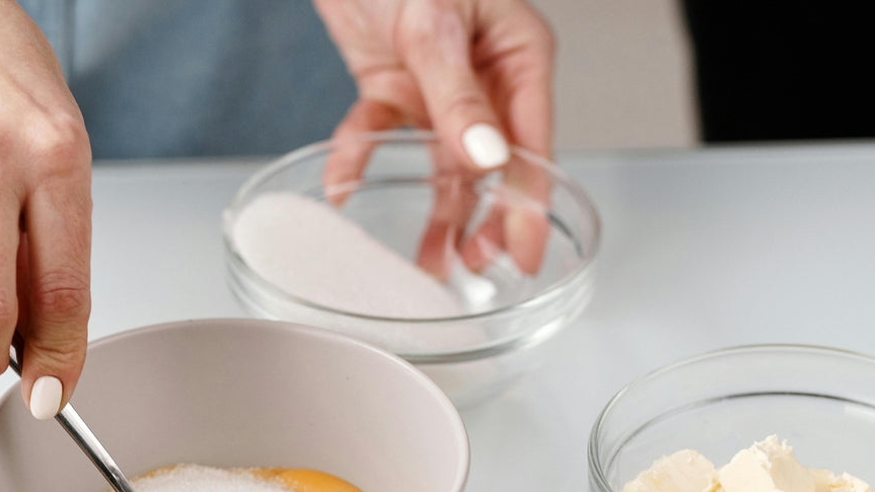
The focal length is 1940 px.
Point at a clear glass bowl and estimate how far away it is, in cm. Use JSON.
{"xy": [448, 234], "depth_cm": 78.7}
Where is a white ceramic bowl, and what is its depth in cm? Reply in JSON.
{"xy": [226, 426], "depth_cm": 64.4}
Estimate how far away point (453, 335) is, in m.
0.666
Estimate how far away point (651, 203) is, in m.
0.829
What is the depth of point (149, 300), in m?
0.767
